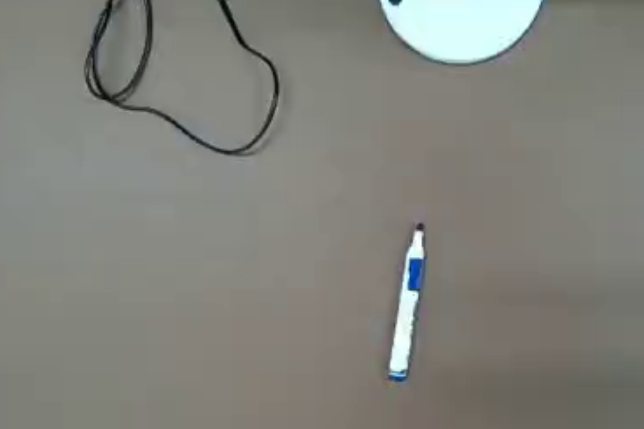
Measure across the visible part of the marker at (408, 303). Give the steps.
True span ≈ 13.8 cm
Opposite edges: (397, 381), (420, 225)
Span in pixels = sqrt((420 - 397)^2 + (381 - 225)^2) = 158 px
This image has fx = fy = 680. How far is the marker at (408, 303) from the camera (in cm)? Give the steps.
Distance = focal length * true span / span in pixels = 680 * 13.8 / 158 = 59.4 cm
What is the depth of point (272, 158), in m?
0.585
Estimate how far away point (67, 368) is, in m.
0.603
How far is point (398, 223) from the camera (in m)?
0.591
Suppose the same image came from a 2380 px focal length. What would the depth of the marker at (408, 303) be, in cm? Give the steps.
Distance = focal length * true span / span in pixels = 2380 * 13.8 / 158 = 207.9 cm
